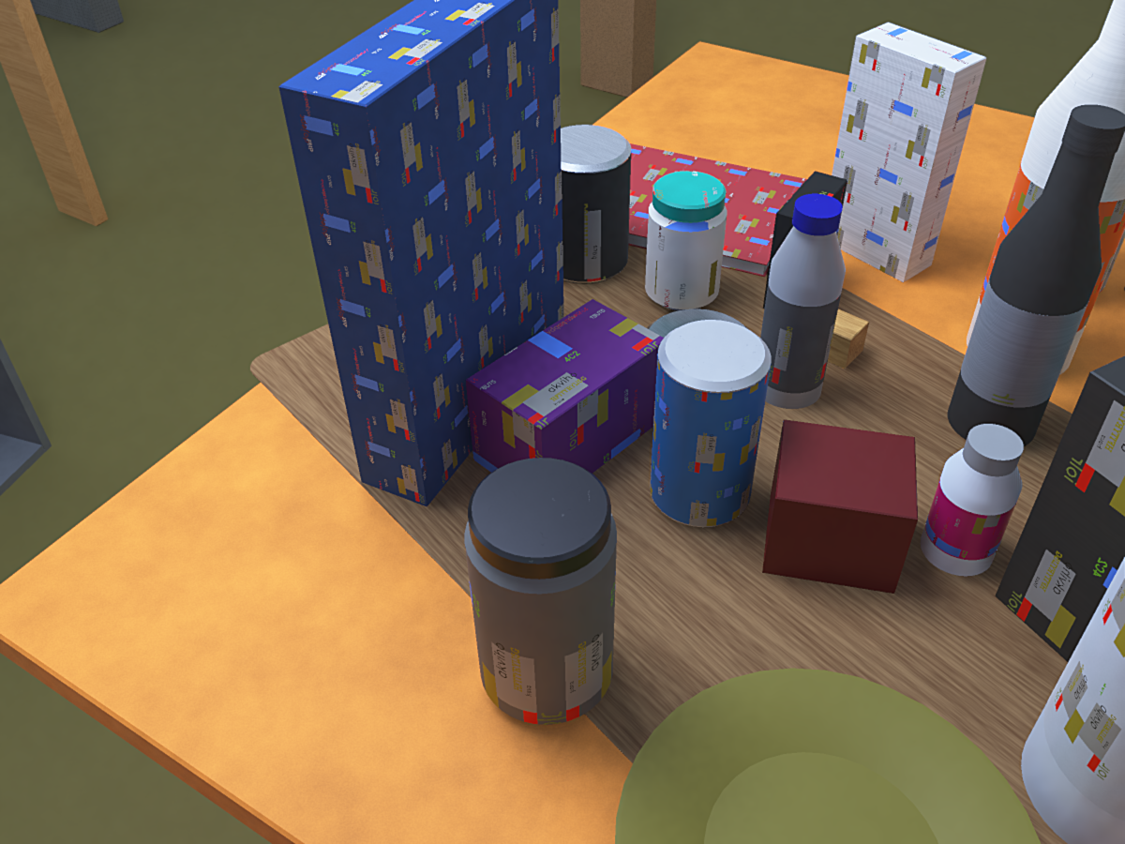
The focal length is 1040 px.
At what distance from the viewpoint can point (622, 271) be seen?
34.76 inches

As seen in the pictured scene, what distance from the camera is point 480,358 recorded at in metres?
0.692

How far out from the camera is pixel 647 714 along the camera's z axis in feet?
1.869

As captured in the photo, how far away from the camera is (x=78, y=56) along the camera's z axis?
108.19 inches

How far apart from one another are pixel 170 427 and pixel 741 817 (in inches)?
53.96

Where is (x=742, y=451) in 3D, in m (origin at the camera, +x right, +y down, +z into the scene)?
(0.108, 0.018, 0.626)

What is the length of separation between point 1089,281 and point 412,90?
41.4 centimetres

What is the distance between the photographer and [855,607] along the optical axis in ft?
2.036

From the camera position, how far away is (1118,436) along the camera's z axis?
504 millimetres

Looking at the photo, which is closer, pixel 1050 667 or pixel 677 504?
pixel 1050 667

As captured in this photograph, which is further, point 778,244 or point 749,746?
point 778,244

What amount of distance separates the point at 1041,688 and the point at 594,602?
26.7 centimetres

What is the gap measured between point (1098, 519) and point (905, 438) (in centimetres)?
12.4

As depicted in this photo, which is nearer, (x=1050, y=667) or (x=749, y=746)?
(x=749, y=746)

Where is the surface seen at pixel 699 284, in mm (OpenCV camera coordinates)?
(108, -108, 818)

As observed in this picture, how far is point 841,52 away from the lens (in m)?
2.694

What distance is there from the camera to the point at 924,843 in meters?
0.510
